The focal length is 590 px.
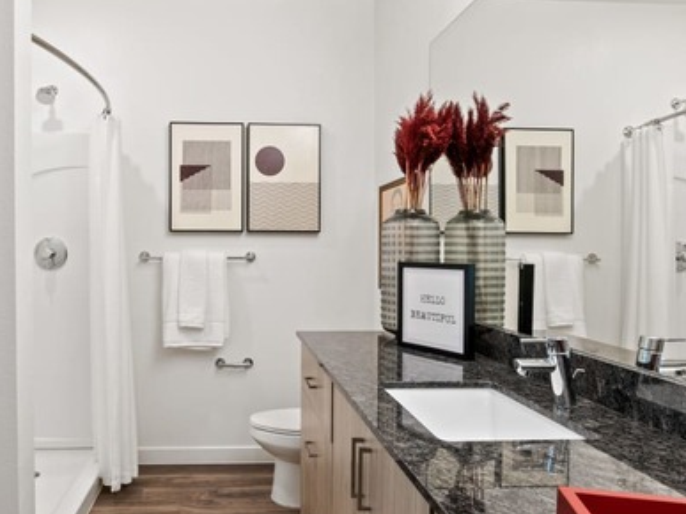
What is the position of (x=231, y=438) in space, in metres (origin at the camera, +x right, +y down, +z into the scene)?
(-0.63, 1.01, 3.22)

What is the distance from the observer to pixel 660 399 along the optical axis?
1204mm

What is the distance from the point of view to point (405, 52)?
280cm

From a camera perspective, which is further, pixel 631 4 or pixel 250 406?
pixel 250 406

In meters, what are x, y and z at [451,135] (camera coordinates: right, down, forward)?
(0.33, -0.39, 1.94)

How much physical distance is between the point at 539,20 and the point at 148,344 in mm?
2446

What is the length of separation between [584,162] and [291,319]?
2.08 meters

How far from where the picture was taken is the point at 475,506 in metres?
0.80

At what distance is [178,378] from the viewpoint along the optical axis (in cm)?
317

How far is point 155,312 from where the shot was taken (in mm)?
3150

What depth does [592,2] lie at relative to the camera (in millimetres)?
1429

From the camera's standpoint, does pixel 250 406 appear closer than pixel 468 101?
No

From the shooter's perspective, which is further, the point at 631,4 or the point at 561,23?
the point at 561,23

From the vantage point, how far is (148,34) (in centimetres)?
308

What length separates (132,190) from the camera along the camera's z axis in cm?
309

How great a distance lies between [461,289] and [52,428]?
7.84ft

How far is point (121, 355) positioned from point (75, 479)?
62 cm

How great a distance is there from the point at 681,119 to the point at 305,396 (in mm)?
1518

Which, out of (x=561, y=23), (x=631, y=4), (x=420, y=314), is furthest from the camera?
(x=420, y=314)

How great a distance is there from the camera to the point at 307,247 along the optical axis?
330cm

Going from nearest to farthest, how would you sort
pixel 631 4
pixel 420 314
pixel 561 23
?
pixel 631 4
pixel 561 23
pixel 420 314

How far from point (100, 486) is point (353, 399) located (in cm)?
195

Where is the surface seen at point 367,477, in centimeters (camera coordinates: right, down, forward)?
(5, 46, 125)
